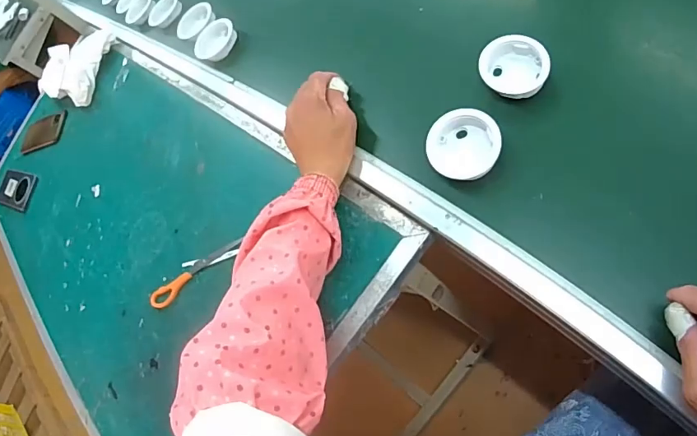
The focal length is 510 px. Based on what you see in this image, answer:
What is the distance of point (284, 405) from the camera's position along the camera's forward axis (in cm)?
33.0

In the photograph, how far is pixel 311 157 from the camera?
1.682 ft

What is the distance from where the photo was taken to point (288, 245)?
0.437m

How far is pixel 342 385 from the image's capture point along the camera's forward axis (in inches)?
44.15

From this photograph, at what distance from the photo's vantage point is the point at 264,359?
0.358 metres

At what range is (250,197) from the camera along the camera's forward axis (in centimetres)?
60.3

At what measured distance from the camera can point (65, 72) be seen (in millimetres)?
849

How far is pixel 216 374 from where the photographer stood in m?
0.321

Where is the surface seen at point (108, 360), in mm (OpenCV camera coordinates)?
(-333, 199, 631)

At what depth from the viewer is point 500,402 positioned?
1.043 metres

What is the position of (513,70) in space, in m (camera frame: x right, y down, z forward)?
(0.170, -0.151, 0.484)

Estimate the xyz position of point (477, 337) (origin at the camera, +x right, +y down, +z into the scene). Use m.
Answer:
(0.284, 0.256, 1.058)
